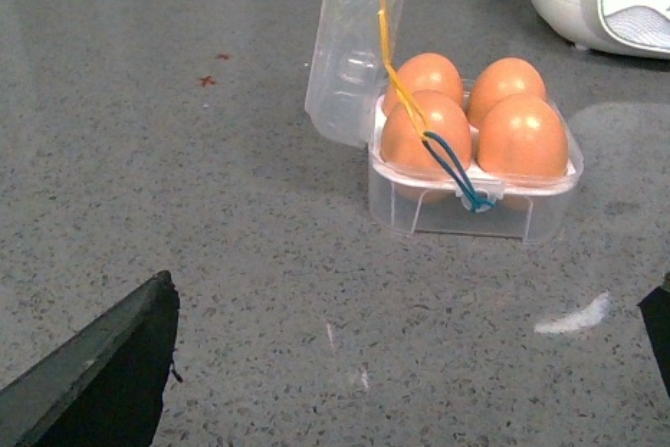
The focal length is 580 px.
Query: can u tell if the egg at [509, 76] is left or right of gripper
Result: Right, that's it.
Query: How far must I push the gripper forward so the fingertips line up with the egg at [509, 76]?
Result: The egg at [509, 76]: 0.201 meters.
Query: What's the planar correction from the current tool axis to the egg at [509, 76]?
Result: Move the gripper 0.068 meters right and 0.035 meters down.
